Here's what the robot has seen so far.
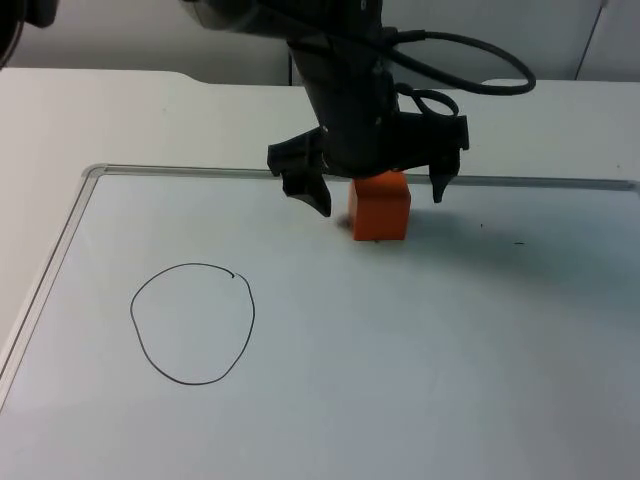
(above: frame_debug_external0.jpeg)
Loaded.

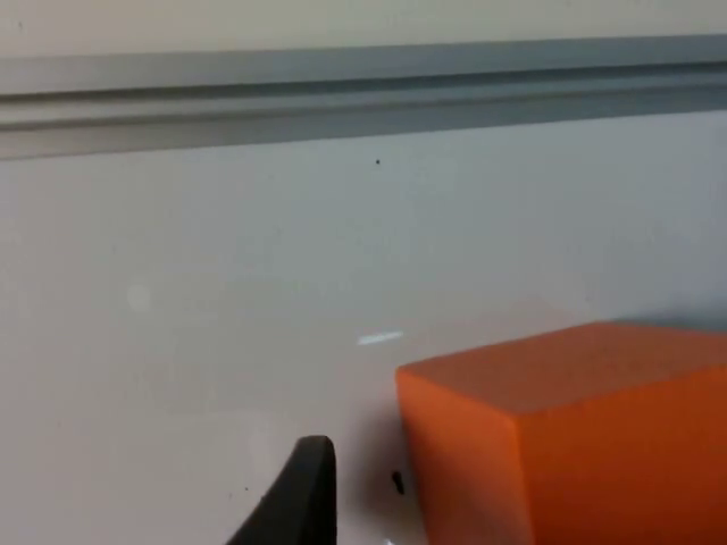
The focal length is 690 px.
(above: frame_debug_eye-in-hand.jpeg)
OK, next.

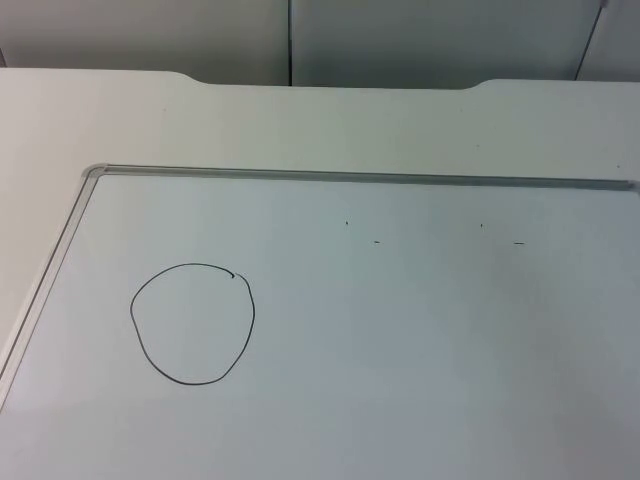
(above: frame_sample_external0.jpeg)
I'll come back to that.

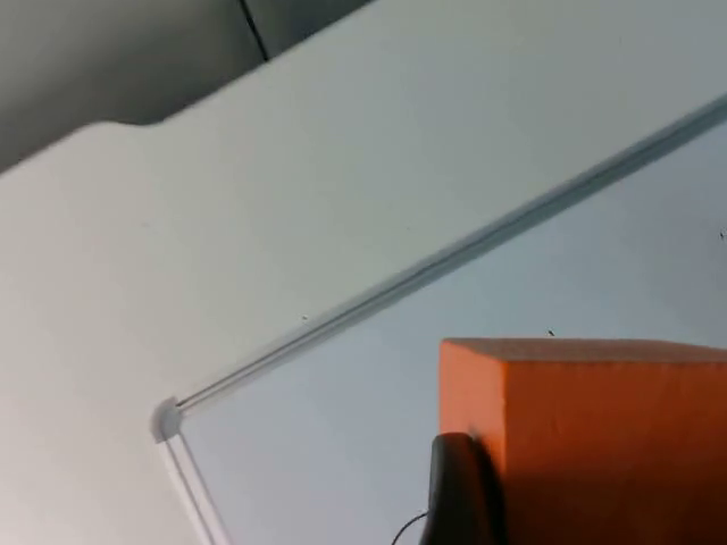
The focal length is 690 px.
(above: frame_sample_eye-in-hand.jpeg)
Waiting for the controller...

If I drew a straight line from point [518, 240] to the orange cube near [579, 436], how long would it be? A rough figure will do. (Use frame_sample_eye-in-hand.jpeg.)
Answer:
Looks like 38 centimetres.
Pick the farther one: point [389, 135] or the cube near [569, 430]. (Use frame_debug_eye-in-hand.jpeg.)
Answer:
Point [389, 135] sits farther back.
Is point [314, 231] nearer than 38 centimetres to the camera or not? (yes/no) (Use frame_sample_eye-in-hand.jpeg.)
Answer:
no
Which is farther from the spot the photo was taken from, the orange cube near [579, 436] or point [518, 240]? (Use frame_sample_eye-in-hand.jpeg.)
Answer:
Point [518, 240] is the farther one.
